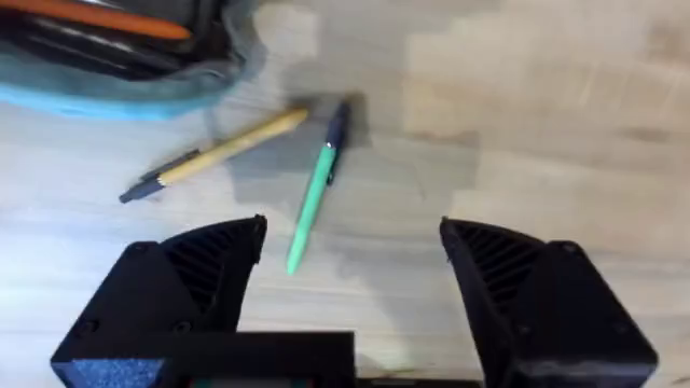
Q1. Which of the point at (358, 301) or the point at (340, 158) is the shorter distance from the camera?
A1. The point at (340, 158)

Q2. Which of the point at (494, 195) or the point at (376, 30) is the shorter distance from the camera?
A2. The point at (376, 30)

Q3. What's the distance between the point at (565, 224) and the point at (340, 158)?
A3. Approximately 0.213m

Q4. In this picture, how far from the camera is the point at (565, 224)?
A4. Approximately 0.350m

Q5. Tell me the distance from the camera to the point at (70, 287).
A5. Approximately 0.311m

Q6. what depth is the point at (648, 28) at
A6. Approximately 0.288m

